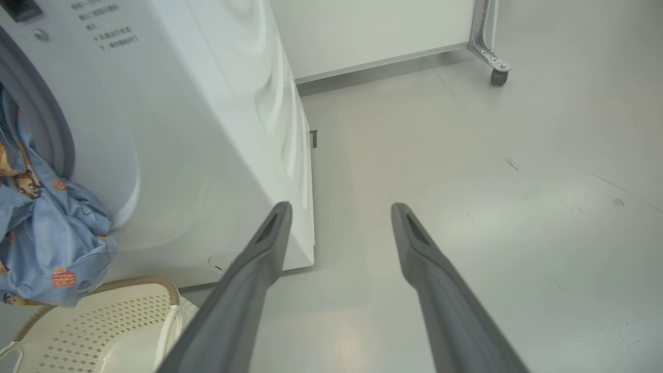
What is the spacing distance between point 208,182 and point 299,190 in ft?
0.662

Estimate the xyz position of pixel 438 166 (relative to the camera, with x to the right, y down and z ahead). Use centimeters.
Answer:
(25.5, -4.4, 58.9)

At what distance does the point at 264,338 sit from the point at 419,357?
24.3 cm

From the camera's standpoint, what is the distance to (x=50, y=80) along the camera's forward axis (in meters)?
0.192

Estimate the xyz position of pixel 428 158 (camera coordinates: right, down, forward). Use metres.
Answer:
(0.239, -0.064, 0.611)

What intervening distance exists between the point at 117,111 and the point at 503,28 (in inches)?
50.38

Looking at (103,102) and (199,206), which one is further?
(199,206)

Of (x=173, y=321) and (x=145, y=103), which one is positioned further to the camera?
(x=173, y=321)

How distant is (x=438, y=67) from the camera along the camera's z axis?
2.882ft

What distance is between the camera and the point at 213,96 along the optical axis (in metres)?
0.206

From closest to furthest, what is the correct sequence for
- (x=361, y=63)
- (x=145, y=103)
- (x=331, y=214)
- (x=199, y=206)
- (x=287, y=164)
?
1. (x=145, y=103)
2. (x=199, y=206)
3. (x=287, y=164)
4. (x=331, y=214)
5. (x=361, y=63)

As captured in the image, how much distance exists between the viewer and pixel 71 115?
0.216 m

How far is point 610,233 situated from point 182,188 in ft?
2.158

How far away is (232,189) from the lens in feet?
0.920

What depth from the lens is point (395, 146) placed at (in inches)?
26.03

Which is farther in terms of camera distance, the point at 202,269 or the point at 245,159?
the point at 202,269

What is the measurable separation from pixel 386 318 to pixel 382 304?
0.022 metres

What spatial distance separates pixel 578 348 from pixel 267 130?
1.680 ft

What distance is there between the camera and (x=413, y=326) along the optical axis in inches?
15.31

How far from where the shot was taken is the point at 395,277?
17.45 inches

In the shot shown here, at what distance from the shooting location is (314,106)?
0.865m

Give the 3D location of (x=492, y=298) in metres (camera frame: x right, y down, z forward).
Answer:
(0.256, 0.176, 0.390)

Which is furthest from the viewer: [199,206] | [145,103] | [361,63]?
[361,63]
